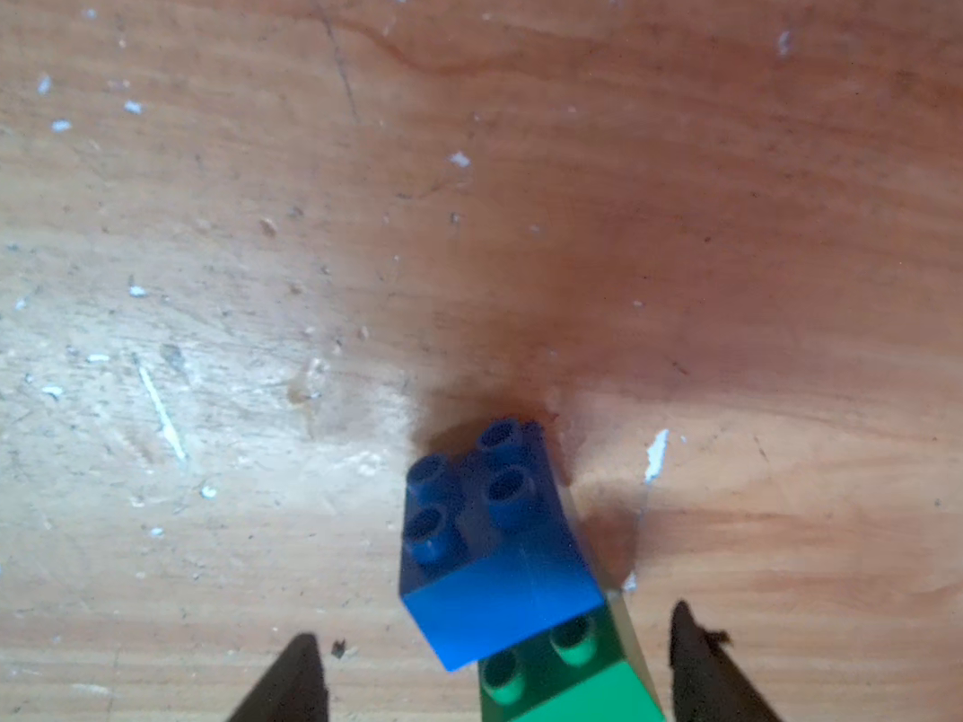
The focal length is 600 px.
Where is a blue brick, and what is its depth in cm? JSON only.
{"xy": [496, 578], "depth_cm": 10.4}
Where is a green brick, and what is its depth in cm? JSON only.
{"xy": [568, 695], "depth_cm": 11.6}
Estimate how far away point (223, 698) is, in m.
0.150
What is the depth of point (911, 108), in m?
0.119
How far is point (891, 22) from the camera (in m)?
0.113
